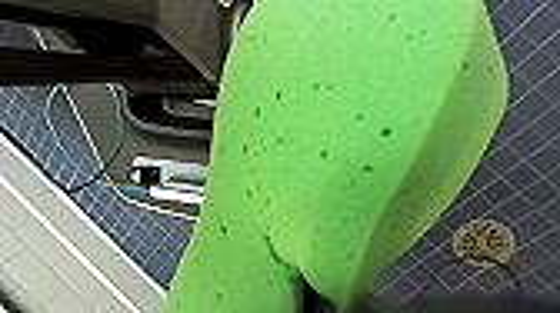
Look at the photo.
How far away does pixel x=465, y=278 sit from the point where this was shot? [millimeters] Number only.
690
Quick one: depth of the round floor drain? [millimeters] Number only.
651
